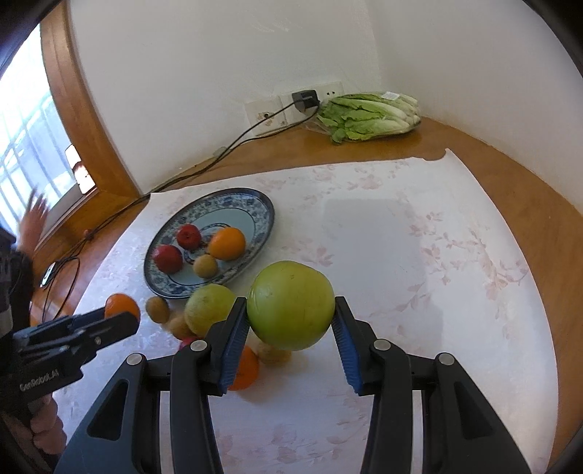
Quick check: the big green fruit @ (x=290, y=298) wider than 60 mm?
no
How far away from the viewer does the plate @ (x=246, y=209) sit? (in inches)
Roughly 11.0 in.
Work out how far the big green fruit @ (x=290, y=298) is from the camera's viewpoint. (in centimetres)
Looks like 9.7 cm.
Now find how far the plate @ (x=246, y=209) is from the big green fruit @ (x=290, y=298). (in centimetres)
It's about 20.3 cm.
